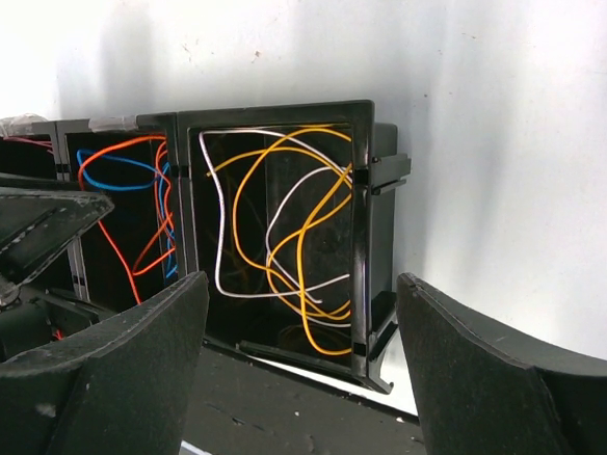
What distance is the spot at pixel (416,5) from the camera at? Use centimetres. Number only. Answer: 23.6
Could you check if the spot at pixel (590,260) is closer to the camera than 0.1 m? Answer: no
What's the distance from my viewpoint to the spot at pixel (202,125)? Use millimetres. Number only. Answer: 233
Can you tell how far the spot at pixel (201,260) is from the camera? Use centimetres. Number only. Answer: 26.1
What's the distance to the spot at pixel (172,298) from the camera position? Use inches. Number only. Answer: 4.4
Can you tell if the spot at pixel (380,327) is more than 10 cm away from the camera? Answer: yes
